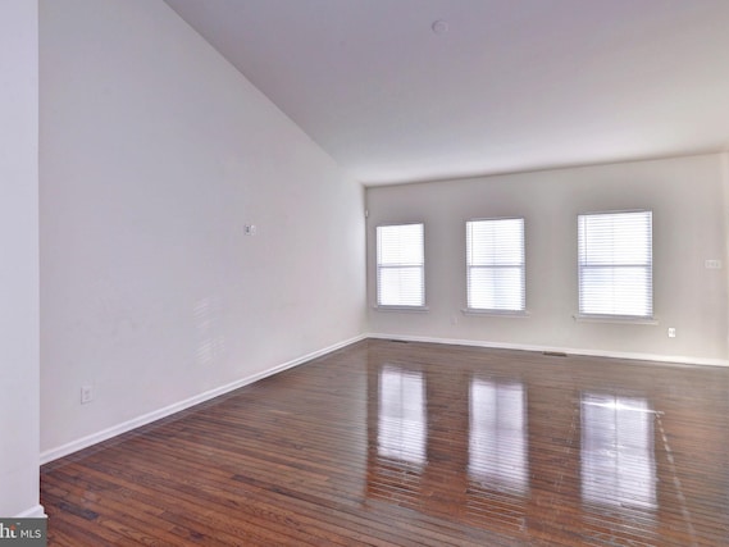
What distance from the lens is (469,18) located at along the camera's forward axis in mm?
3403

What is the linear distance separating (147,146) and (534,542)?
12.7 ft

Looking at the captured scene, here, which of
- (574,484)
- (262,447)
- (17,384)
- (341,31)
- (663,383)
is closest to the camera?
(17,384)

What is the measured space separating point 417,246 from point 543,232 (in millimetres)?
1977

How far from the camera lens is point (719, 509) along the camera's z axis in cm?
217

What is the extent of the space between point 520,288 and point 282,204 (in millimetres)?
3710

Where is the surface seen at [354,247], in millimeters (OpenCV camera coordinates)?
(-171, -432, 6982)

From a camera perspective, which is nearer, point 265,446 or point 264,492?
point 264,492

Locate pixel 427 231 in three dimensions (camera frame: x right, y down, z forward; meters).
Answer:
(1.05, -0.70, 6.89)

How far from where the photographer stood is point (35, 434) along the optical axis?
2.13 metres

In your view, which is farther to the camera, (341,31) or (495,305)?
(495,305)

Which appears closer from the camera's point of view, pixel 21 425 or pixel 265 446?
pixel 21 425

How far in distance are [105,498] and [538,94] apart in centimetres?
485

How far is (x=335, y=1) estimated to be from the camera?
343 cm

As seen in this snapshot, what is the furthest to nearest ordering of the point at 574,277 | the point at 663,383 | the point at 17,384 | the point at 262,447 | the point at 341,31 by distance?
the point at 574,277
the point at 663,383
the point at 341,31
the point at 262,447
the point at 17,384

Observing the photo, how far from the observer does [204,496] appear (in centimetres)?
236

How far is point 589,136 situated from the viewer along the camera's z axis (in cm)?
490

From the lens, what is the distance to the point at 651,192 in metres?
5.47

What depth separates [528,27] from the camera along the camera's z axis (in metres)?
3.41

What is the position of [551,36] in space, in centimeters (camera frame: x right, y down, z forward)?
(157, -198, 346)

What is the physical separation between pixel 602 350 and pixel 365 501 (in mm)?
4814

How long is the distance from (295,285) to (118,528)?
357 centimetres

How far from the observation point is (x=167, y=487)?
2465mm
